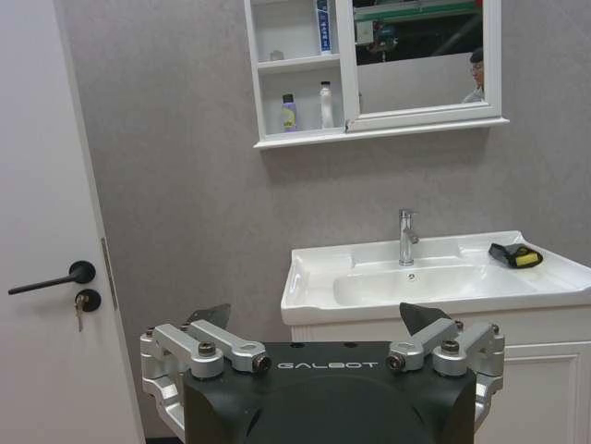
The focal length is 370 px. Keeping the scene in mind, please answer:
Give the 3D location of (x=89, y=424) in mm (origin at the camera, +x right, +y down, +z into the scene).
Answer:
(-118, 111, 202)

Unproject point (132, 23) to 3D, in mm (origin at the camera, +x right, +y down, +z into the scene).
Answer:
(-100, -122, 216)

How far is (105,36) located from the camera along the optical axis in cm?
21.8

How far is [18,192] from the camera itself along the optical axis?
0.597ft

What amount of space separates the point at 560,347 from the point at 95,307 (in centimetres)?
23.9

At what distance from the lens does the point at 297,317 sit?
183mm

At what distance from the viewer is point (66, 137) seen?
17.8 centimetres

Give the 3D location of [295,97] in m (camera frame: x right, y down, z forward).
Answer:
(-0.002, -0.079, 0.222)

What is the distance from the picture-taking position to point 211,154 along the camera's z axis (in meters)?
0.226

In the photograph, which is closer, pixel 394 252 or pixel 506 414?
pixel 506 414

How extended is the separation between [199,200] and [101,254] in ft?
0.217

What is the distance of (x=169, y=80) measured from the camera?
21.9 centimetres

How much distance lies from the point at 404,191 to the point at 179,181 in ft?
0.465

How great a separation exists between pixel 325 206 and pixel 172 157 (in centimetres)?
10.1

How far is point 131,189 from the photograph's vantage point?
230mm

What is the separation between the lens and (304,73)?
0.218 metres

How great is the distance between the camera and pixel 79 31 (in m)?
0.217

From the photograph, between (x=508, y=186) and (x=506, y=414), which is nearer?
(x=506, y=414)

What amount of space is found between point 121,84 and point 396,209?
187 millimetres

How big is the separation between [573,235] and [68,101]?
298 millimetres

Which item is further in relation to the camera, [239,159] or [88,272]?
[239,159]
